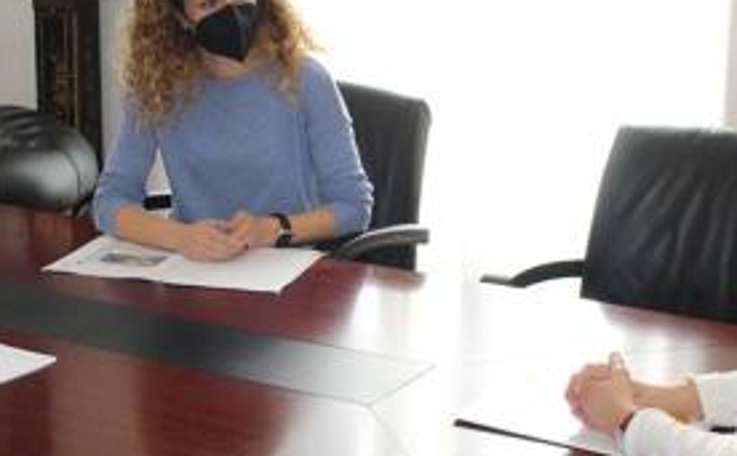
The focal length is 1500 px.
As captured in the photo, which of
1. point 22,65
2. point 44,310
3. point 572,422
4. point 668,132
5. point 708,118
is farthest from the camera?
point 22,65

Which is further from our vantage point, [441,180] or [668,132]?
[441,180]

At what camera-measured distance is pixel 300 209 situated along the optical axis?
9.83 ft

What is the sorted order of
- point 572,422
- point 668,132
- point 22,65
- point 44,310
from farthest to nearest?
point 22,65
point 668,132
point 44,310
point 572,422

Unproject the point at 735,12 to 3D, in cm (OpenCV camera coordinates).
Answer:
(87, -51, 359)

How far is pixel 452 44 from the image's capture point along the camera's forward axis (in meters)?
4.02

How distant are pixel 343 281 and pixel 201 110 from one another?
0.61m

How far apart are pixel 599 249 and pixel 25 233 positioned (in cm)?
107

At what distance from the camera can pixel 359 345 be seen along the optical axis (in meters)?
2.20

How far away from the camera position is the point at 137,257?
2.64 metres

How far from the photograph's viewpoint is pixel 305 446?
181 cm

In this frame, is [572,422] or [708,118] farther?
[708,118]

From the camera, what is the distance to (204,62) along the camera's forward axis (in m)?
2.95

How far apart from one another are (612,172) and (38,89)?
2.39 meters

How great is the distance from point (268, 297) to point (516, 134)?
5.55 ft

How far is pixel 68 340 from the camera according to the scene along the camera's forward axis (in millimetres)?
2195

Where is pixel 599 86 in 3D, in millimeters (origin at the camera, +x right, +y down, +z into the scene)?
(586, -361, 3853)

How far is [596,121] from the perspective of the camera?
12.7 feet

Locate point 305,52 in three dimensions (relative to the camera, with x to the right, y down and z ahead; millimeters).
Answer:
(-125, -351, 2985)

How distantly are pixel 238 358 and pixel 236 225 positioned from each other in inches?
22.3

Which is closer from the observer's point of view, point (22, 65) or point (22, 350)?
point (22, 350)

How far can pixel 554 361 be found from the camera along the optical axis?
2.14m

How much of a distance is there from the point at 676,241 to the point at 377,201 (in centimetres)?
70
